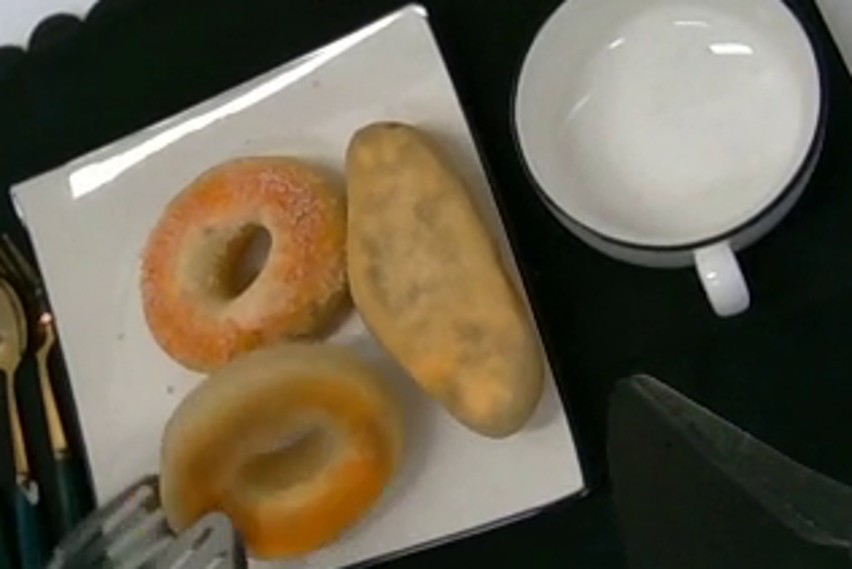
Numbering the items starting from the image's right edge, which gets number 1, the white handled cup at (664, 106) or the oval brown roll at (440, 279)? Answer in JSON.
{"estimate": "the white handled cup"}
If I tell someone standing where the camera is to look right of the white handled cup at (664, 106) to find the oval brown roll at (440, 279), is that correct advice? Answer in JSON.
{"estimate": "no"}
